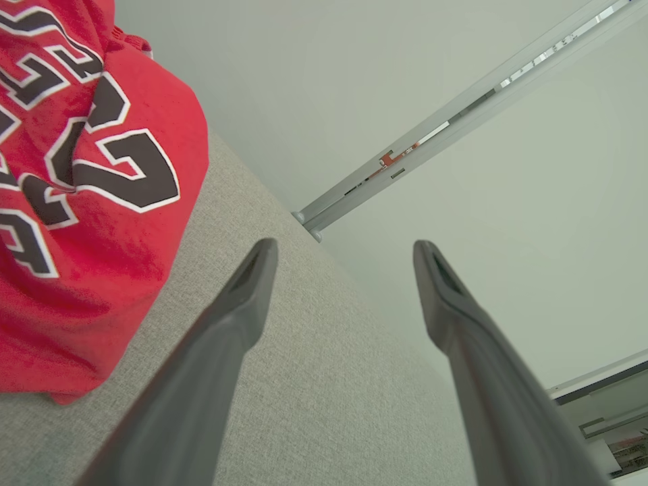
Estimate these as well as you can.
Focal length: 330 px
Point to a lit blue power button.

I'd need a view that shows the lit blue power button, and this one doesn't.

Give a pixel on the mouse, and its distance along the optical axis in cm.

I can't answer that: there isn't a mouse in the photo.

Find the garment. Give the pixel, then the depth in cm.

column 38, row 202, 14.0 centimeters

Find the distance between the spot at column 138, row 345 and the camera. Tell me briefly.

Estimated at 19.5 centimeters.

